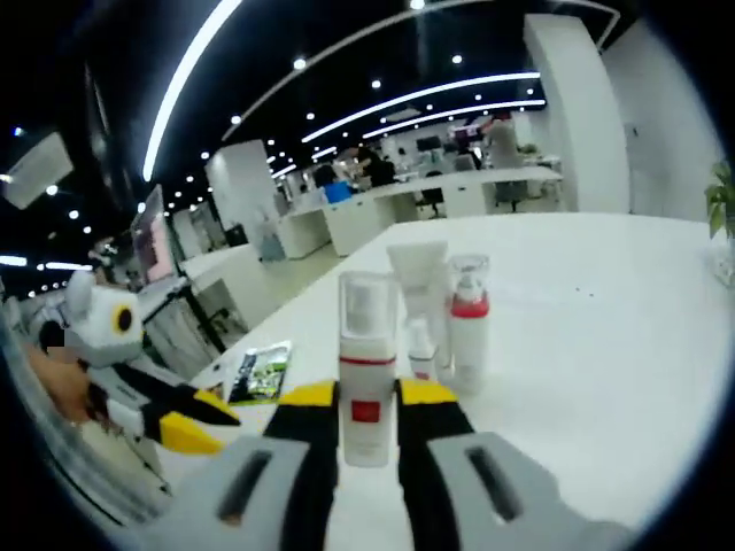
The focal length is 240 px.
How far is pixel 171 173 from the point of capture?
11.251ft

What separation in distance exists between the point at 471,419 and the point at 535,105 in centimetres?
652.6

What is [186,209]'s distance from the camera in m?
4.257

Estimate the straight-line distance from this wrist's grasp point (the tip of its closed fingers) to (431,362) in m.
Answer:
0.111

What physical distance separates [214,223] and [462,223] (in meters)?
5.649

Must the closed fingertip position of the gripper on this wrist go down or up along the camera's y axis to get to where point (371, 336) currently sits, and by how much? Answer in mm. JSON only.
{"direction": "up", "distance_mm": 27}

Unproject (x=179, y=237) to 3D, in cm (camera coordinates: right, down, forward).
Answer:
(-425.6, -82.5, 417.4)

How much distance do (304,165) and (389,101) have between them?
2506 millimetres

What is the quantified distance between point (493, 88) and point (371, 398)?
241.37 inches

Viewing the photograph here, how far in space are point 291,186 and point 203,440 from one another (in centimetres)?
544.0

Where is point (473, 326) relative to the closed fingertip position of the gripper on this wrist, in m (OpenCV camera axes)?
(0.087, -0.006, 0.076)

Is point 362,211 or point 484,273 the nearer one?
point 484,273

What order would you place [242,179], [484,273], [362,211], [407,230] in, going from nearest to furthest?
[484,273], [407,230], [362,211], [242,179]

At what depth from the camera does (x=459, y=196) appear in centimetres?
203.5

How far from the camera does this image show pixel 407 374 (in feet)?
1.012

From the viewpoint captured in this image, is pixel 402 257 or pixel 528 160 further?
pixel 528 160

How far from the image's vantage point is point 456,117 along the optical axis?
15.374 feet

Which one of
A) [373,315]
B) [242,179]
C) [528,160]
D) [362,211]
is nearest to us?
[373,315]

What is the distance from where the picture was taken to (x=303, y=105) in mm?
3564

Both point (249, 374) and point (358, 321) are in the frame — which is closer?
point (358, 321)

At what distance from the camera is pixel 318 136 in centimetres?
510.5

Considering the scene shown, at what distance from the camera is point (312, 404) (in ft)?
0.267

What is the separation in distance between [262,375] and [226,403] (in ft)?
0.287

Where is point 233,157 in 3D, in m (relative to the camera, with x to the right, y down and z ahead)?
(-2.581, -2.229, 3.718)

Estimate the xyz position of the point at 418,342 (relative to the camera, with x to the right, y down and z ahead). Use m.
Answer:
(0.049, 0.067, 0.222)

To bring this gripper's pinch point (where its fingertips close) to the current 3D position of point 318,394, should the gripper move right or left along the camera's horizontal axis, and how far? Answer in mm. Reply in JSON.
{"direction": "left", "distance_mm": 32}

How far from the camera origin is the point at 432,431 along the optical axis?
0.065m
